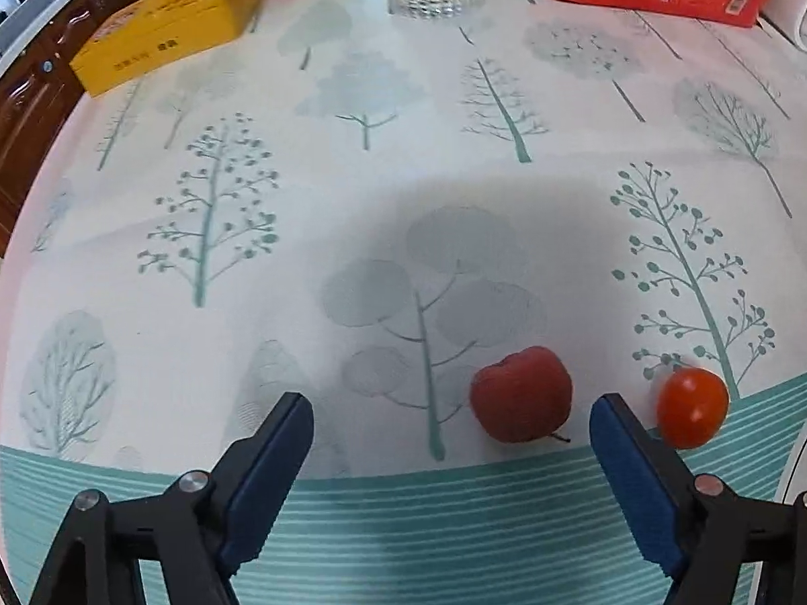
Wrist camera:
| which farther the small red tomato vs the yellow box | The yellow box. |
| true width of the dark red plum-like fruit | 0.033 metres. |
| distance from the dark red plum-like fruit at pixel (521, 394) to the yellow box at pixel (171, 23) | 0.373 metres. |
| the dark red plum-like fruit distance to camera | 0.119 metres. |
